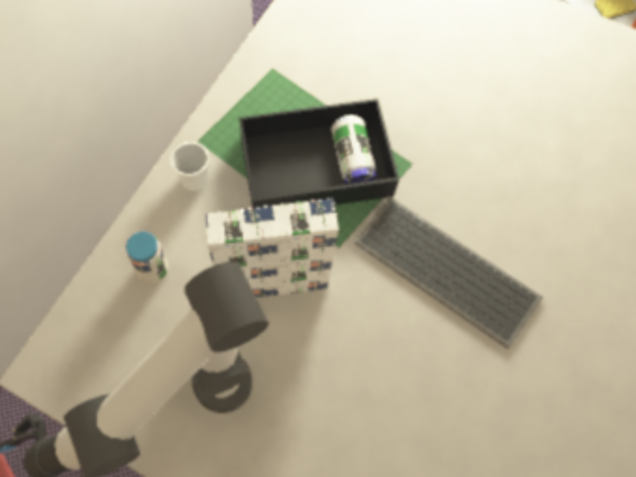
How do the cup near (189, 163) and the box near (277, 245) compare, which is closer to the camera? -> The box.
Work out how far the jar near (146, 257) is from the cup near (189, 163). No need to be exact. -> About 1ft.
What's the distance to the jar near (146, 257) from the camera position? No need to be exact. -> About 4ft.
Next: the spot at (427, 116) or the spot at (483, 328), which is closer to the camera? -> The spot at (483, 328).
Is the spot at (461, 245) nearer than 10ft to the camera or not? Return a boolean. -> True
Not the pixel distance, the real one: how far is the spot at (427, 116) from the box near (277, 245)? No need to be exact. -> About 2ft.
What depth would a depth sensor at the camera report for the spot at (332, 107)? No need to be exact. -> About 5ft.
